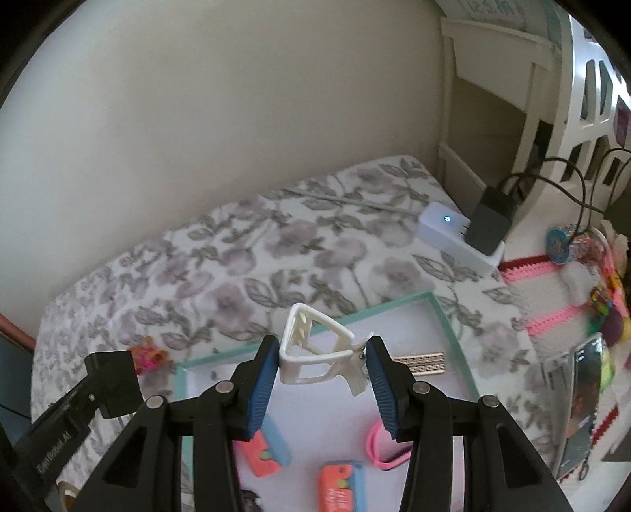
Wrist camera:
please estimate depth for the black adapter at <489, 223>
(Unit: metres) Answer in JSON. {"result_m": 0.20}
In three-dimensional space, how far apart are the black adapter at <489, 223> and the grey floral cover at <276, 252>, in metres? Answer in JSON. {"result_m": 0.26}
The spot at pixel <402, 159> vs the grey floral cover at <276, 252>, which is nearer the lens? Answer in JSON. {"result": "grey floral cover at <276, 252>"}
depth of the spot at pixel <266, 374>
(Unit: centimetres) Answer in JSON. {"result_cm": 9}
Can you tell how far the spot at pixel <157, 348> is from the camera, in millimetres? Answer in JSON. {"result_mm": 253}
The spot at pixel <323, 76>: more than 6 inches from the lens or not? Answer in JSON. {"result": true}
